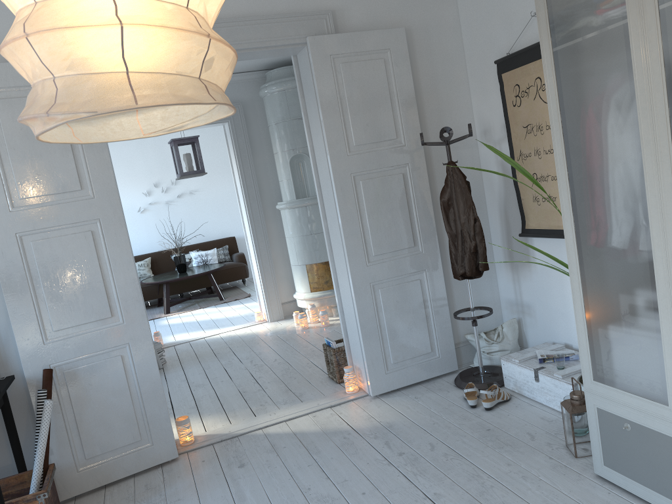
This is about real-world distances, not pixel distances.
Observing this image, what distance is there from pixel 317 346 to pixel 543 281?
2327 mm

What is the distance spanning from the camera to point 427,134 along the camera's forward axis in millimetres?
3959

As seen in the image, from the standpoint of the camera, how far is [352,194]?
3.71 m

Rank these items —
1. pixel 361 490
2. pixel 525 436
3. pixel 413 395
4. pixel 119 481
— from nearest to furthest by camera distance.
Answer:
pixel 361 490
pixel 525 436
pixel 119 481
pixel 413 395

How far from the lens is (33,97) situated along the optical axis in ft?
2.70

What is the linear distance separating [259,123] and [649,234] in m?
4.17

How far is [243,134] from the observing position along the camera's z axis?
256 inches

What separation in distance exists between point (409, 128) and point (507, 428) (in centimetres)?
195

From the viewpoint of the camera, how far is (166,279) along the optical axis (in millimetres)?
8501

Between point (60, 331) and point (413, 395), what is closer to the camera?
point (60, 331)

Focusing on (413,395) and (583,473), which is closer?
(583,473)

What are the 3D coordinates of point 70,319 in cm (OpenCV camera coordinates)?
(-144, 31, 316)

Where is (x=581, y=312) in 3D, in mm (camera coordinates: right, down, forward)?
(1013, 207, 2404)

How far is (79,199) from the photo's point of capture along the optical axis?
3.16 metres

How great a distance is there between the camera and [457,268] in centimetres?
368

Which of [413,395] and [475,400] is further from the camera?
[413,395]

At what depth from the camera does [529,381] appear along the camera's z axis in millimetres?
3403

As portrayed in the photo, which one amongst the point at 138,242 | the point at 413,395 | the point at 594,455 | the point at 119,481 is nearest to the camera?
the point at 594,455

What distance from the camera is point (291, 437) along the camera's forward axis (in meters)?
3.51

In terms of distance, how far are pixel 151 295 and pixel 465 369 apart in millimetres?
6370

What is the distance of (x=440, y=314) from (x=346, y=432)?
1.08 metres

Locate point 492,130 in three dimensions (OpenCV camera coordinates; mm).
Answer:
(1051, -885, 3907)

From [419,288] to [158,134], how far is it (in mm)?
3039
